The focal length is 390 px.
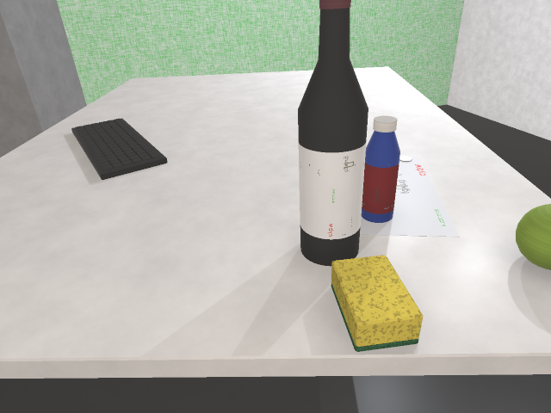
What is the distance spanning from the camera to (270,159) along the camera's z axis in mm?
790

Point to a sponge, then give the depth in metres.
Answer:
[374,304], 0.371 metres

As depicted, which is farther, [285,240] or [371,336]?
[285,240]

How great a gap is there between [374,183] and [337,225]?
0.118 metres

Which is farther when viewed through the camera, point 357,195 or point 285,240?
point 285,240

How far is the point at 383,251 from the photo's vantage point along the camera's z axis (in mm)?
504

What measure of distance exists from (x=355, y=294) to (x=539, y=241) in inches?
8.77

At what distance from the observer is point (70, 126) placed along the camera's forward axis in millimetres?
1057

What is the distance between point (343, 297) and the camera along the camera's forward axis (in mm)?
396

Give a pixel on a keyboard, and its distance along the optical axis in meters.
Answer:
(116, 148), 0.842 meters

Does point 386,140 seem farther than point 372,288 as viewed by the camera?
Yes

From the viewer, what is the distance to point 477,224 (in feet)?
1.801

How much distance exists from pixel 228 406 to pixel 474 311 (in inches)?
42.51

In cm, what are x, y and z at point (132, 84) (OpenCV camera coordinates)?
(-55.4, -47.1, 150.7)

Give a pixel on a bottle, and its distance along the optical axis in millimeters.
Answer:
(331, 145), 406 millimeters

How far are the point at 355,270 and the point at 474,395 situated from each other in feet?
3.768

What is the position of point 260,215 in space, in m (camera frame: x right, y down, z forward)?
(-0.023, 0.014, 0.599)

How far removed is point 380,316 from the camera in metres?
0.358

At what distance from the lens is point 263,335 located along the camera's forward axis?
1.287 ft

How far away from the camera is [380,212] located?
1.818 feet
